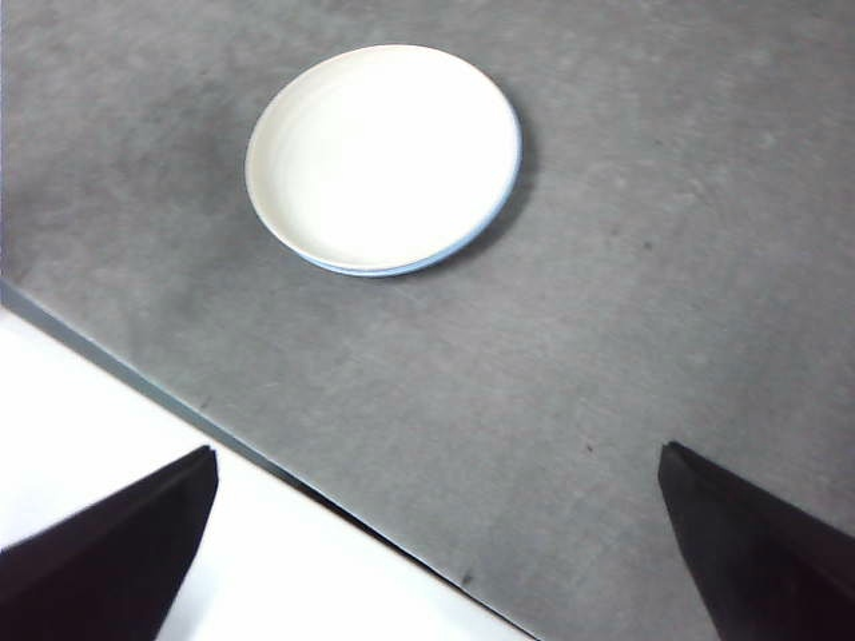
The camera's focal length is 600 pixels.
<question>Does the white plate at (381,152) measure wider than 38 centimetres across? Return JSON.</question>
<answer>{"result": false}</answer>
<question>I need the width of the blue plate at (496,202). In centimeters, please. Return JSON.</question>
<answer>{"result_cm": 20.0}</answer>
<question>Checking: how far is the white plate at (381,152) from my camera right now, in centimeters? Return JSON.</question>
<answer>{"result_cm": 47.8}</answer>
